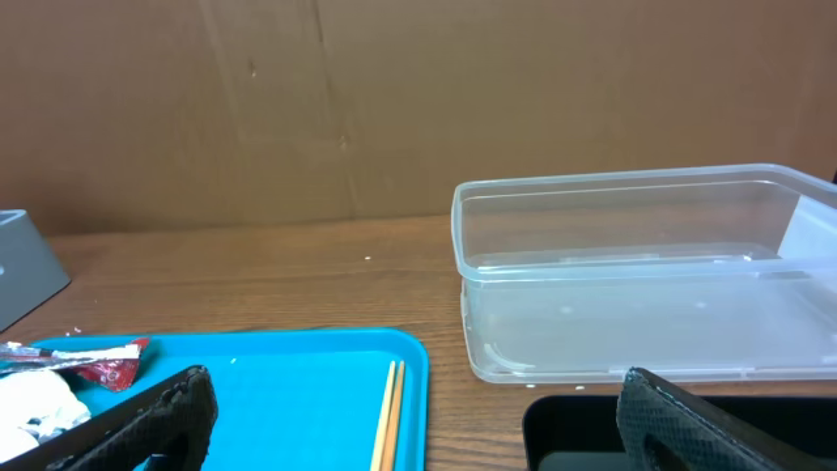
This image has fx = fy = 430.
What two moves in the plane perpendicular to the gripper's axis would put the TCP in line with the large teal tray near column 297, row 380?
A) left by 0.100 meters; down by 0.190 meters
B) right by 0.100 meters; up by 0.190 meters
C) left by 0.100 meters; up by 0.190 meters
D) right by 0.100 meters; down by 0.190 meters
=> A)
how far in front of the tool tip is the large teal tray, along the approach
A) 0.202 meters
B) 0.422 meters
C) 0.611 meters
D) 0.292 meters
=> A)
